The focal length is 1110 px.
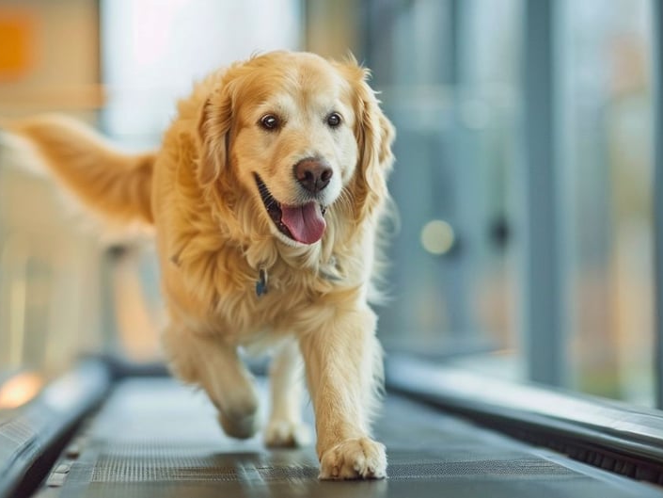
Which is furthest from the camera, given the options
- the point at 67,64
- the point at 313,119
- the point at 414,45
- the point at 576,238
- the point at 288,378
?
the point at 67,64

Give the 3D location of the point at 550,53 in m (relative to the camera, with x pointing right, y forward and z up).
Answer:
(0.91, 4.65, 0.82)

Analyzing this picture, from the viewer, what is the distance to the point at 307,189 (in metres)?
2.32

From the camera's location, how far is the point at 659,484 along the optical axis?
2138mm

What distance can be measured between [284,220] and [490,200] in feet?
11.9

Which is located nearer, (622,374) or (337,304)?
(337,304)

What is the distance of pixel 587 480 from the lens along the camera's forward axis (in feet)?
7.07

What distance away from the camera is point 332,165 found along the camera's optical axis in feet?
7.65

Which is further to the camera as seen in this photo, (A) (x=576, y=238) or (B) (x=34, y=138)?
(A) (x=576, y=238)

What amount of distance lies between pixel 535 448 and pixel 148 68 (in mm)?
5592

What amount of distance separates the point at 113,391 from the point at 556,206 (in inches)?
85.3

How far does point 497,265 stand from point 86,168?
296cm

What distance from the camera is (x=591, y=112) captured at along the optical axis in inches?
211

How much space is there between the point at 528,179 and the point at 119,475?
2.92 metres

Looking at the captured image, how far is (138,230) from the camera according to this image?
3.53 metres

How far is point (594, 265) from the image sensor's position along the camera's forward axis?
550cm

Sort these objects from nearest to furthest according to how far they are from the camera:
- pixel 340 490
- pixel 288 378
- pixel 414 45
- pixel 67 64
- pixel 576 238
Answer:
1. pixel 340 490
2. pixel 288 378
3. pixel 576 238
4. pixel 414 45
5. pixel 67 64

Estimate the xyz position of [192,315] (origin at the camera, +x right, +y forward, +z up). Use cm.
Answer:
(-34, 269, -16)

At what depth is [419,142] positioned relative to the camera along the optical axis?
607 centimetres

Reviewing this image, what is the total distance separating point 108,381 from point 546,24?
2618 mm

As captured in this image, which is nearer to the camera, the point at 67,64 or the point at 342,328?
the point at 342,328

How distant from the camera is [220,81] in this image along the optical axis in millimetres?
2614

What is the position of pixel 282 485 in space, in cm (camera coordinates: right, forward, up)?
(-9, 213, -46)
